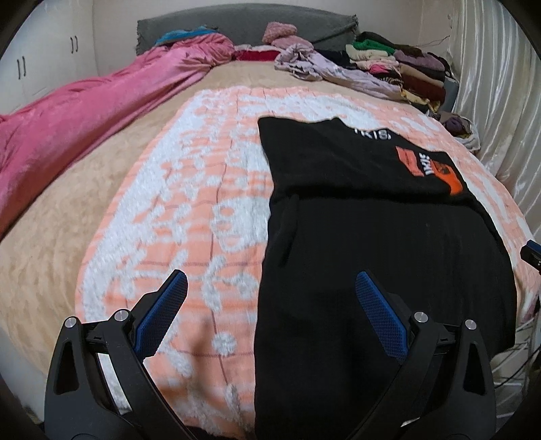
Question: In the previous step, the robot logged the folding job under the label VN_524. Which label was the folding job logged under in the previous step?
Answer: The folding job was logged under the label VN_524.

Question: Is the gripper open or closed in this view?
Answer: The gripper is open, with its two fingers spread apart.

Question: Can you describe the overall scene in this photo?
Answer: The photo shows a bed with a patterned cover, a dark garment laid out on top and a long pink cloth along the left side. More clothes and fabrics are piled toward the far end near a grey headboard. A white cabinet stands at the left and a light curtain hangs at the right.

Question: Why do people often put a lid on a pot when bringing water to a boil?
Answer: A lid traps heat and steam, so the water boils sooner.

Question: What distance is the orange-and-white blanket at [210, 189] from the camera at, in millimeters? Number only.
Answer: 236

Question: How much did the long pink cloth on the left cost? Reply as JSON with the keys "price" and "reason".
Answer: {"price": null, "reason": "The photo does not show what the cloth cost, so I can't tell."}

